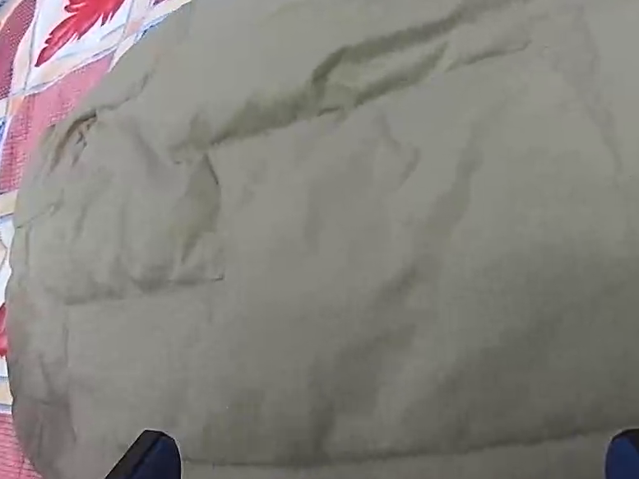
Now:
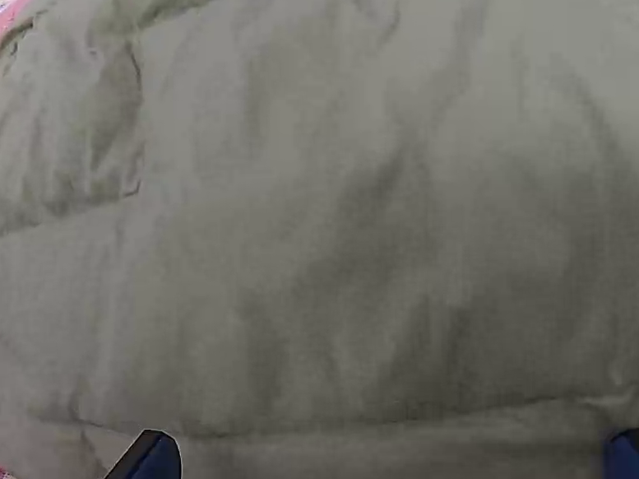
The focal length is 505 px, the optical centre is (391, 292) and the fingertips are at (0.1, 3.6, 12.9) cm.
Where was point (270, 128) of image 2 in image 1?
[330, 241]
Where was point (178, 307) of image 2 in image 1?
[252, 369]
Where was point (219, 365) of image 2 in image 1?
[281, 416]
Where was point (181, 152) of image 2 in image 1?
[257, 252]
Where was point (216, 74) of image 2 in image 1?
[282, 192]
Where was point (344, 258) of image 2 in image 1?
[376, 335]
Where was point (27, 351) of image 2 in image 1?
[109, 400]
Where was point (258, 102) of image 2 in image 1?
[314, 217]
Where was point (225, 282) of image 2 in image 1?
[289, 352]
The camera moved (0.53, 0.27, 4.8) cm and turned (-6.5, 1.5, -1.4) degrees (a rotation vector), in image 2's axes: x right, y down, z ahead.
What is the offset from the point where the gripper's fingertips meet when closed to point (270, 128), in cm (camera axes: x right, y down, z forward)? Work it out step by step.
Same point in image 1: (330, 241)
Lens distortion: too large to triangulate
Depth ~ 11.4 cm
Right of the camera ~ -2.9 cm
Down from the camera ~ -3.9 cm
Offset = (right, down, depth) - fingertips = (-2.9, -3.9, 11.4) - (0.1, 3.6, 12.9) = (-3.0, -7.5, -1.5) cm
Between the fingers? no
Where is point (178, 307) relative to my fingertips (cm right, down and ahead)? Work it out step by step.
Same point in image 1: (252, 369)
Lens distortion: too large to triangulate
Depth ~ 12.4 cm
Right of the camera ~ -5.6 cm
Down from the camera ~ 0.4 cm
Offset = (right, down, depth) - fingertips = (-5.6, 0.4, 12.4) - (0.1, 3.6, 12.9) = (-5.7, -3.2, -0.5) cm
Between the fingers? no
